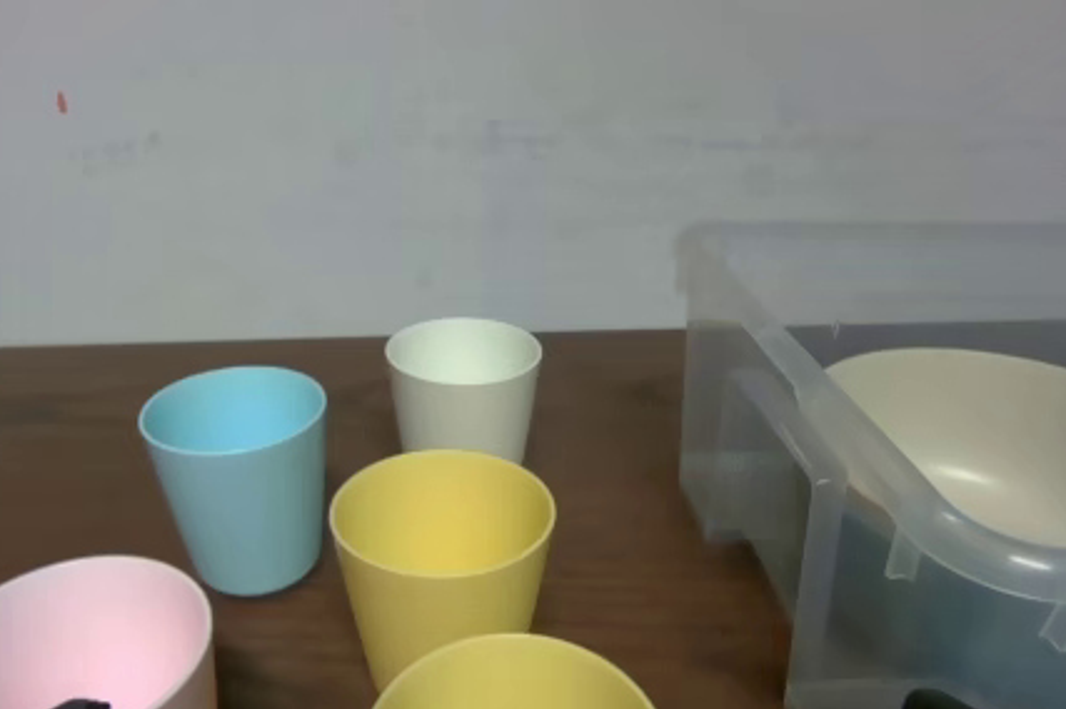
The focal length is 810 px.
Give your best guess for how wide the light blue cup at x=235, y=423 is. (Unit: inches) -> Just about 2.6 inches.
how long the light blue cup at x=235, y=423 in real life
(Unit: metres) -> 0.099 metres or so.
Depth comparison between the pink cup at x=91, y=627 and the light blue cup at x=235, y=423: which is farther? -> The light blue cup is further.
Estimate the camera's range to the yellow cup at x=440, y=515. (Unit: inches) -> Approximately 12.5 inches.
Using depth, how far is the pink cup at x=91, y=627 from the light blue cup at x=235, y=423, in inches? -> roughly 5.0 inches
